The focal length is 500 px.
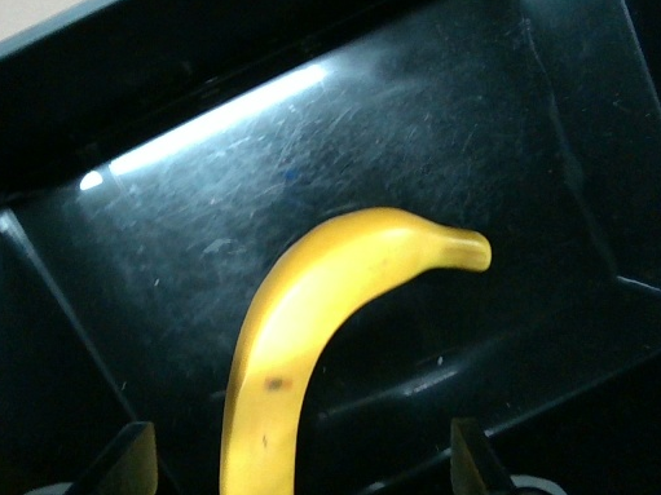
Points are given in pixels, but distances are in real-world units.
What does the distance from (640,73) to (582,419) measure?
17.0cm

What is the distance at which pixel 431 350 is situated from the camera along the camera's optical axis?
0.253 metres

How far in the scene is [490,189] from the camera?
240 millimetres

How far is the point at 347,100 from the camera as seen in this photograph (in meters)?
0.229

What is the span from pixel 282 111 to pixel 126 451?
0.154 m

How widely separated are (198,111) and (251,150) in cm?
2.9

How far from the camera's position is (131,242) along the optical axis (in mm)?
235

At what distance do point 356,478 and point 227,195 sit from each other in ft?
0.527

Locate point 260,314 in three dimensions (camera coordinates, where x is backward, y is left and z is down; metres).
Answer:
(-0.212, 0.029, 0.028)

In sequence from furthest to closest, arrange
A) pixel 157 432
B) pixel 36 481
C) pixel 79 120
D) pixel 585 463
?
pixel 157 432
pixel 585 463
pixel 79 120
pixel 36 481

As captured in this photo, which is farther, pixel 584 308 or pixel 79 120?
pixel 584 308

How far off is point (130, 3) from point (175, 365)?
0.561 ft

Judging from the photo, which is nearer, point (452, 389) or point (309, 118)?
point (309, 118)

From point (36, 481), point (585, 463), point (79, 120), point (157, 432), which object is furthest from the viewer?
point (157, 432)

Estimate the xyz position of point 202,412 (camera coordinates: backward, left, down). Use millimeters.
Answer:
(-252, 64, 83)

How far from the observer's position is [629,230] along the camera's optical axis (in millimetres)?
247

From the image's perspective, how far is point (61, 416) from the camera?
0.666 feet

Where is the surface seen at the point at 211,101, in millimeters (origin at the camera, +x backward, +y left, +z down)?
(-226, 54, -66)

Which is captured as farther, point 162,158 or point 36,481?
point 162,158

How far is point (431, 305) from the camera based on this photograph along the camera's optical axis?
249mm

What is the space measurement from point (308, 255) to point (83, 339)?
0.120 meters

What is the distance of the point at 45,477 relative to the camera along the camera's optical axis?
181 mm

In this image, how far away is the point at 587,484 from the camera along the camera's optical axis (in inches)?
8.35
